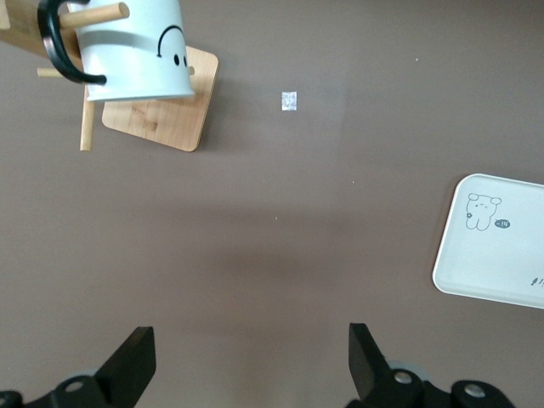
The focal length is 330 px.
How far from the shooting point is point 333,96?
1.766ft

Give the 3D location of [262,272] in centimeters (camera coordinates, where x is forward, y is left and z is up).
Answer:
(59.5, 2.3, -11.7)

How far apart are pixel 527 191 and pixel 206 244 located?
1.857 ft

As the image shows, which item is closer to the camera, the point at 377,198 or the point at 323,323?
the point at 377,198

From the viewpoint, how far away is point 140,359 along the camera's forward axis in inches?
5.30

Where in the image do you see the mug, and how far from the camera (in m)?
(128, 51), 0.258 m

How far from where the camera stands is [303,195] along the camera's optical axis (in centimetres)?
56.9

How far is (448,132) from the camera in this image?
1.799ft

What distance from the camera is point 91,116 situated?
0.316 meters

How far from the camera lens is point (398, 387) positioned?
0.325 feet

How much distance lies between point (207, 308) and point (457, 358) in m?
0.486

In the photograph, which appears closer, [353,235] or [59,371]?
[353,235]

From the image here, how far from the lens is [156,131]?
54.1 centimetres

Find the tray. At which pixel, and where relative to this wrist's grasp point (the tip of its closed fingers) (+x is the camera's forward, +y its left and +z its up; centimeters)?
[489,246], offset (42.1, -39.5, -0.8)

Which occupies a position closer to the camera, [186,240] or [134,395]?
[134,395]

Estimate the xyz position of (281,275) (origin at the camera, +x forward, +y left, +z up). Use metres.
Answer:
(0.596, -0.013, -0.123)

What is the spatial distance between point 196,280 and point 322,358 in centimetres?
28.2

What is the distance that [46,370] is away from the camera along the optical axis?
2.075 feet

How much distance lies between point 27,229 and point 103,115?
25.0 centimetres
